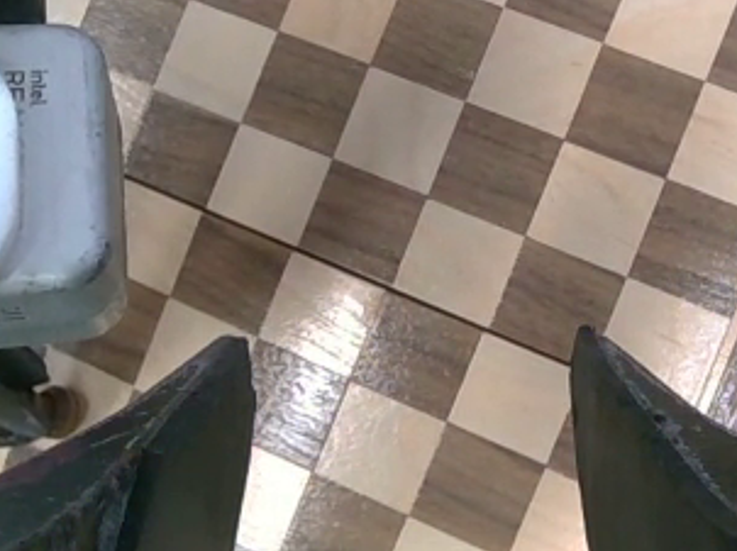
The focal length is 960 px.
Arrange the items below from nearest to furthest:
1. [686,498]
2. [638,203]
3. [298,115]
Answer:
[686,498], [638,203], [298,115]

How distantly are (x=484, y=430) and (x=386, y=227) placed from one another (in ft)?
0.21

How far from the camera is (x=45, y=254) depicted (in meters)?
0.13

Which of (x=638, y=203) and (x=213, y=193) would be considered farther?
(x=213, y=193)

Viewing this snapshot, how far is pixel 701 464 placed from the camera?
0.09 meters

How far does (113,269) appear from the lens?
13.5 centimetres

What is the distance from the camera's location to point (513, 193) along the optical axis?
272mm

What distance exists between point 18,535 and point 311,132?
0.711 feet

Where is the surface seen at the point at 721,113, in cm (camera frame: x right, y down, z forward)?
(9.9, -4.5, 25.9)

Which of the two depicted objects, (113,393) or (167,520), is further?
(113,393)

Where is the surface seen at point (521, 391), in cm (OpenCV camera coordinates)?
(4.4, 3.3, 27.2)

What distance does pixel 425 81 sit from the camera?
0.28m

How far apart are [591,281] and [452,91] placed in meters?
0.07

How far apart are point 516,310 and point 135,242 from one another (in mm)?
117

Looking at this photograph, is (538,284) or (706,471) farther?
(538,284)

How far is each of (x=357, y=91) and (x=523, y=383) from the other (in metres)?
0.10

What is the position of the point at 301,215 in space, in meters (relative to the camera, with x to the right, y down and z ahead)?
(-0.019, -0.018, 0.285)

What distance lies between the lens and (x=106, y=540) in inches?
3.27

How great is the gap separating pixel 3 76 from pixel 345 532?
0.19 metres

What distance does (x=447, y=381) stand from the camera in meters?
0.28

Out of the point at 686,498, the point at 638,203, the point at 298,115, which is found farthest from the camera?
the point at 298,115

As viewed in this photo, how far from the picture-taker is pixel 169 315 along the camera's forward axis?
29.5 centimetres

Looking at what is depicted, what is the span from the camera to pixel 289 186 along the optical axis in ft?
0.94
